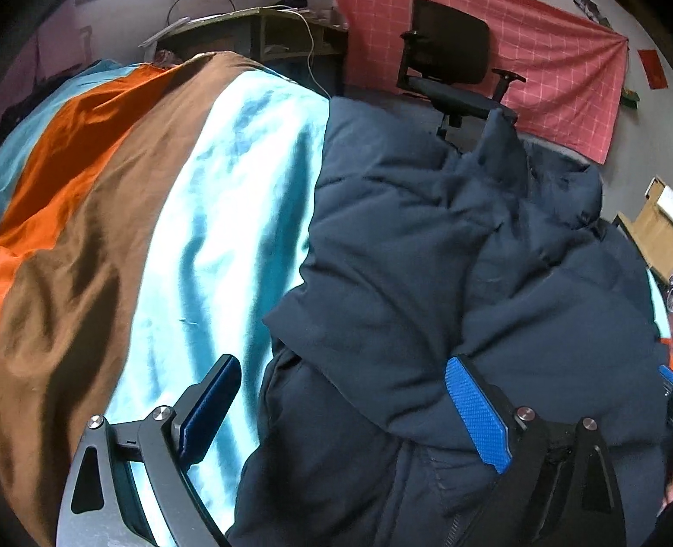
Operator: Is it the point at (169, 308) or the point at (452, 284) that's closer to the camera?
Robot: The point at (452, 284).
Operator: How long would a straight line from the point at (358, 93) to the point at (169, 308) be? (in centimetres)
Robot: Approximately 167.6cm.
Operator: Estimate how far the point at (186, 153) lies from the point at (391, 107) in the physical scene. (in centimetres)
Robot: Approximately 155.8cm.
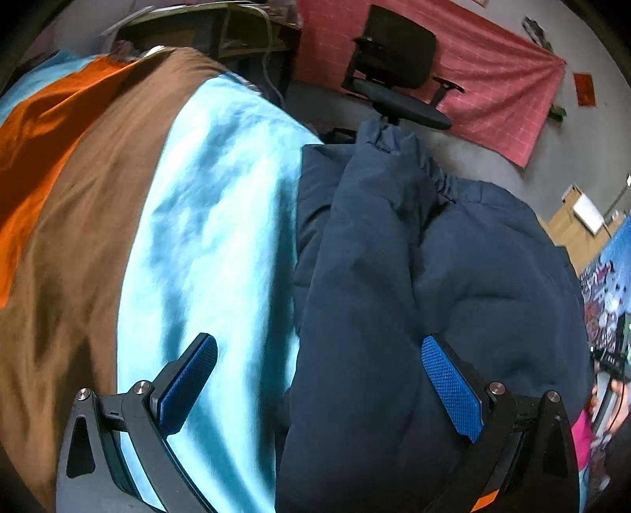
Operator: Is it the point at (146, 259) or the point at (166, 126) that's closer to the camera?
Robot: The point at (146, 259).
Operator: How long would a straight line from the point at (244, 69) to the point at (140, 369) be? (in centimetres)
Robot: Approximately 171.7cm.
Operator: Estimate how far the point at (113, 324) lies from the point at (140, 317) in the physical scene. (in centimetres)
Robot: Approximately 2.9cm.
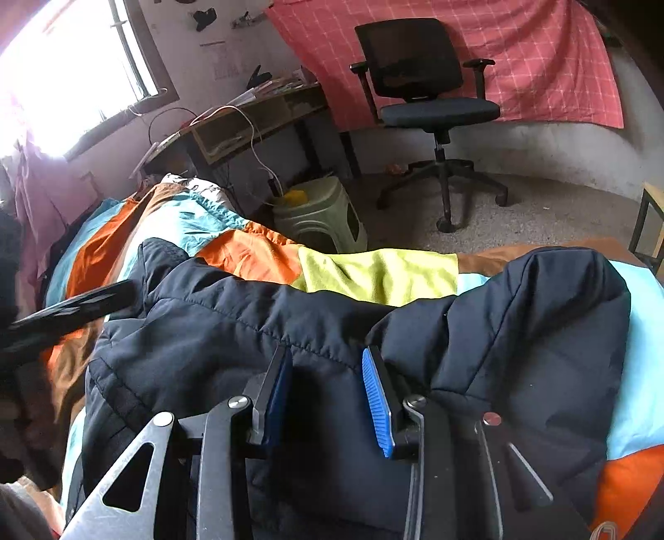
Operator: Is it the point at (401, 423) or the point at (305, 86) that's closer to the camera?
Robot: The point at (401, 423).
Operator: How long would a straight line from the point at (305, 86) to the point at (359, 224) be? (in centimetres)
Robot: Approximately 78.8cm.
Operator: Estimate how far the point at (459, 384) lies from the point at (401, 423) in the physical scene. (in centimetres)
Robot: Approximately 5.9cm.
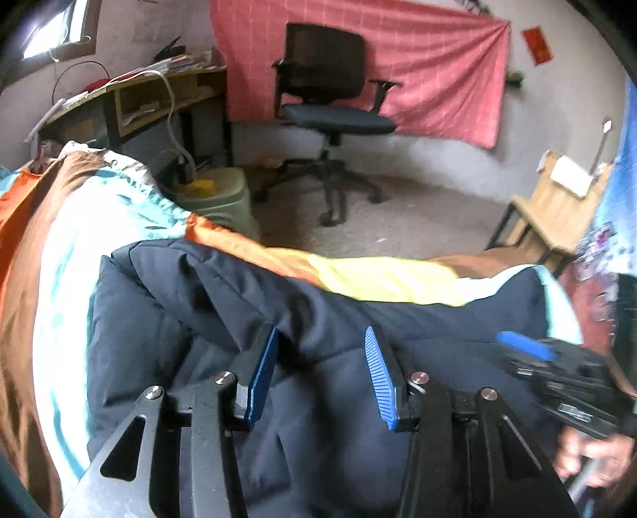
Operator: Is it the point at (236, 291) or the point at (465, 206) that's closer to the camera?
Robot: The point at (236, 291).
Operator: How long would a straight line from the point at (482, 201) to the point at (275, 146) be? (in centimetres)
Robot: Approximately 164.3cm.
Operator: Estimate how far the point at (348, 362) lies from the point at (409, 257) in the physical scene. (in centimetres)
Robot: Approximately 99.8cm.
